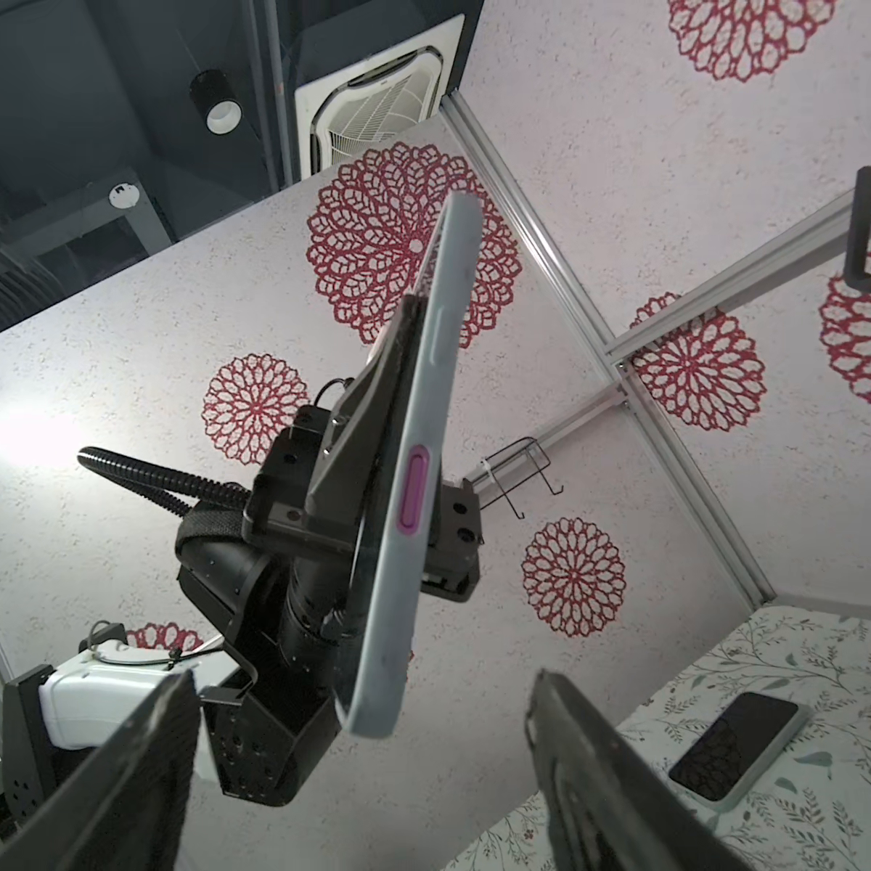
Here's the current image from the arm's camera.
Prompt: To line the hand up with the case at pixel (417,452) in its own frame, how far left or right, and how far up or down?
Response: 0.6 inches right / 1.0 inches up

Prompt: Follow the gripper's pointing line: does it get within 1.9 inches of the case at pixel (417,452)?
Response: Yes

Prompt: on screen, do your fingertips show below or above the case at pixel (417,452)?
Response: Below

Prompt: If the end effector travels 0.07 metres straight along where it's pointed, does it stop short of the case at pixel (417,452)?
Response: No

